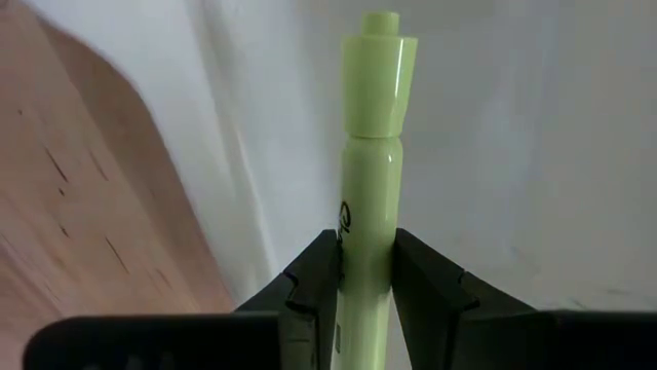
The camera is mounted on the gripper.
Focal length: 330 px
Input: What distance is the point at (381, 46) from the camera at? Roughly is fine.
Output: About 7 cm.
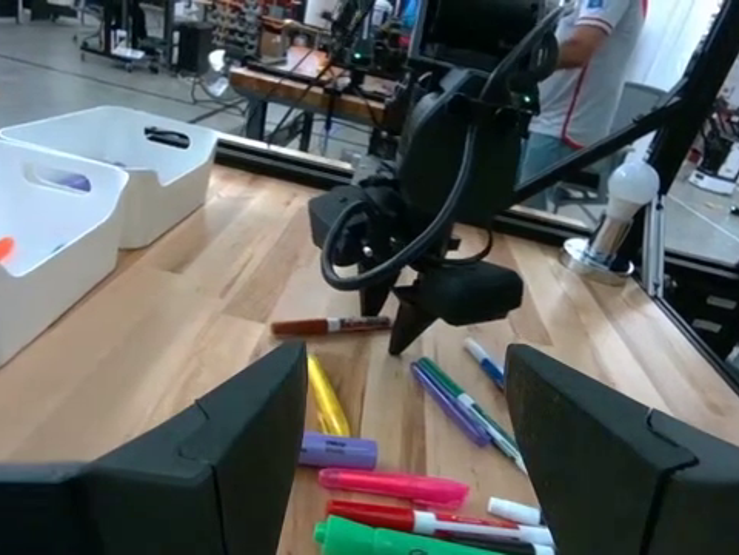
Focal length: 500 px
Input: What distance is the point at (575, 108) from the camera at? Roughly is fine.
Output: About 180 cm.
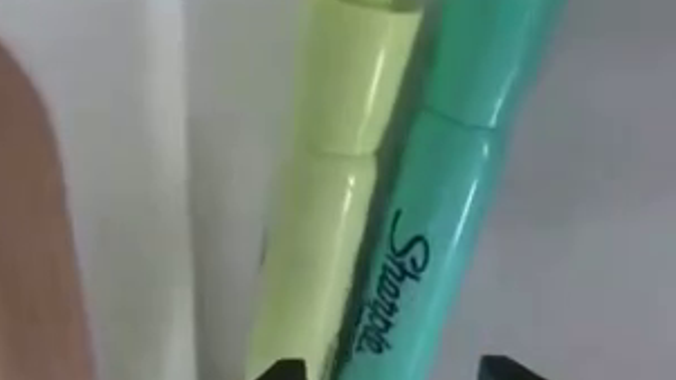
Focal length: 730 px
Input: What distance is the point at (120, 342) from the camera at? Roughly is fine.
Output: About 15 cm.
